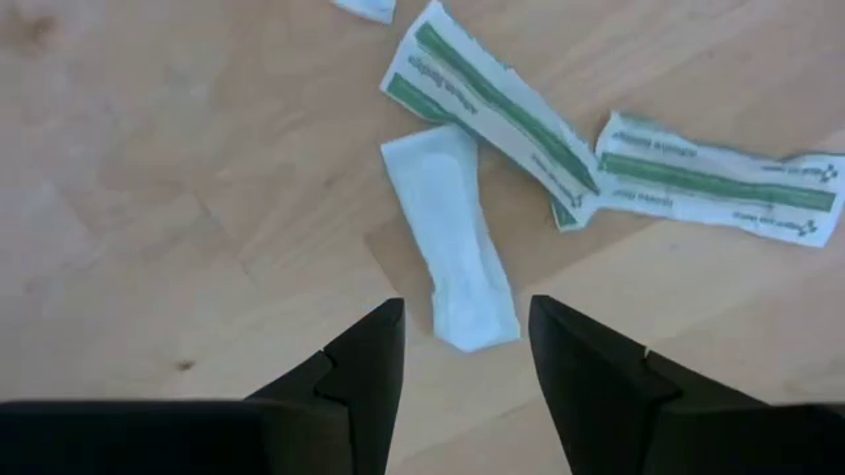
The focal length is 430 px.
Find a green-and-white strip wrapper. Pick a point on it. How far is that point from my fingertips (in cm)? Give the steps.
Where the fingertips would meet: pixel (465, 313), depth: about 10.9 cm
Green-and-white strip wrapper: pixel (446, 79), depth: about 14.4 cm
Forward = object depth - fingertip depth = 14.4 - 10.9 = 3.5 cm
Right of the fingertips: about -0.3 cm
Down from the fingertips: about -7.3 cm
Total distance = sqrt(forward^2 + right^2 + down^2) = sqrt(3.5^2 + (-0.3)^2 + (-7.3)^2) = 8.1 cm
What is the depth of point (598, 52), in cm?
14.5
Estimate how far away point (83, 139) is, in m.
0.150
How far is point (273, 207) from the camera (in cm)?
15.6
